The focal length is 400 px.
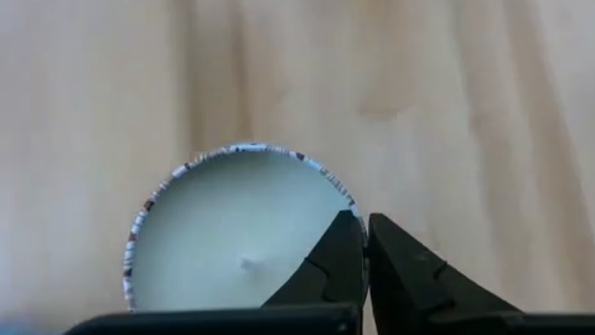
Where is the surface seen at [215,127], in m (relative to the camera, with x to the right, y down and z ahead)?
(-0.067, -0.033, 0.337)

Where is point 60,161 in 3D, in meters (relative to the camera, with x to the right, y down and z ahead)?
(-0.196, -0.005, 0.349)

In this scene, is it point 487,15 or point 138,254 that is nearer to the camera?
point 138,254

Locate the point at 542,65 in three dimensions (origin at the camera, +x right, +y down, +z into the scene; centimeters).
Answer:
(20.1, -8.4, 31.1)

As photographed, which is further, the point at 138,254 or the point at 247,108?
the point at 247,108

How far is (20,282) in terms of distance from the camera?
33.8 cm

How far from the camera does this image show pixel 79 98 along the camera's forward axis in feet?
1.16

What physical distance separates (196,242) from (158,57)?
11.03 inches

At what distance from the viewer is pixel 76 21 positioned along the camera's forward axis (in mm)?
366

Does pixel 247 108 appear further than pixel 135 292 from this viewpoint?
Yes

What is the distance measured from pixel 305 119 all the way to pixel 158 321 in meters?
0.30

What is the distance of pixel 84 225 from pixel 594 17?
1.487 ft

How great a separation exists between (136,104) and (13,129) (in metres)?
0.11

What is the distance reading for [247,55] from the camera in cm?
34.3

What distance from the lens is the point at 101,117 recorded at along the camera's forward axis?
350 mm

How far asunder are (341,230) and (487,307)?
0.128 ft

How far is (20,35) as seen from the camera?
370 mm

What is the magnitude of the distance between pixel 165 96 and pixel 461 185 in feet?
0.83

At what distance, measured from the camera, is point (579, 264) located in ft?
0.94

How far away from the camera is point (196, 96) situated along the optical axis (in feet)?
1.12

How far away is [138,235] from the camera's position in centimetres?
11.2
